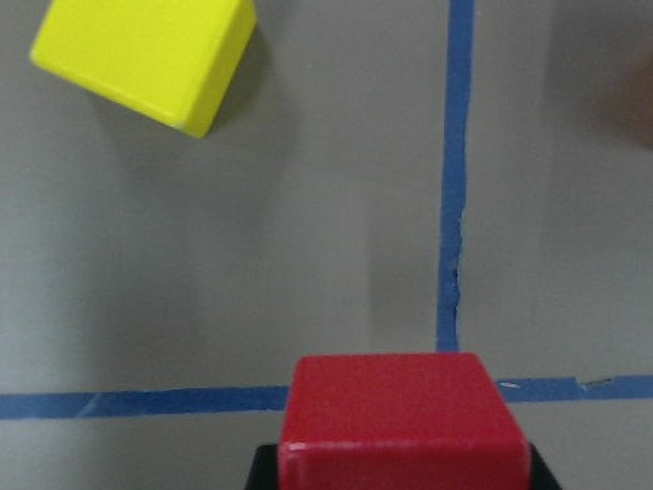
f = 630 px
How far apart are the point at column 595, row 159 and the point at column 330, row 7 in real space, point to point?
(A) 7.4 inches
(B) 4.7 inches
Answer:
(B)
How far apart are the point at column 145, row 139 and the point at column 542, row 253 in real space, point to point?
(A) 3.9 inches
(B) 6.3 inches
Answer:
(B)
How far apart are the point at column 507, row 205 and the point at column 638, row 98 in real space, point to point?
(A) 0.7 inches
(B) 2.7 inches
(C) 1.4 inches
(D) 5.1 inches
Answer:
(B)
For this photo, is the point at column 540, row 463 or the point at column 145, row 139 closer to the camera?
(A) the point at column 540, row 463
(B) the point at column 145, row 139
Answer:
(A)
